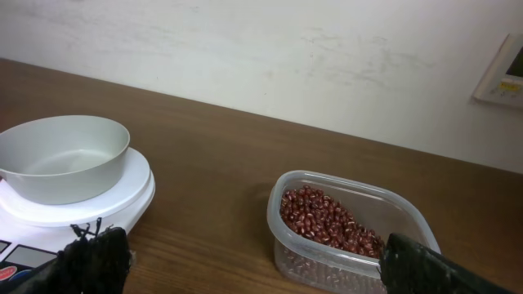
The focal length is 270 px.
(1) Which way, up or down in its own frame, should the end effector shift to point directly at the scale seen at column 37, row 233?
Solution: Down
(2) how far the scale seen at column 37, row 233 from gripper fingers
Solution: About 26 cm
